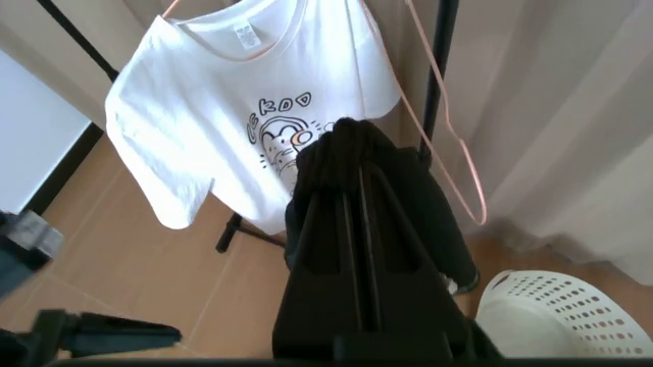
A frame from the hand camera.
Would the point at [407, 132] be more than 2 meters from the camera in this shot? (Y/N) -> N
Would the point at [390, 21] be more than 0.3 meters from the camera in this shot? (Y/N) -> Y
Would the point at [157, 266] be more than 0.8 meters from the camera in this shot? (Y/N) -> Y
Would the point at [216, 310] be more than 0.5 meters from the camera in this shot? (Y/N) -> Y
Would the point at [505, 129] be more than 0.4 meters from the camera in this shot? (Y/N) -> Y
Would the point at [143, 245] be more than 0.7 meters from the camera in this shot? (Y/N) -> Y
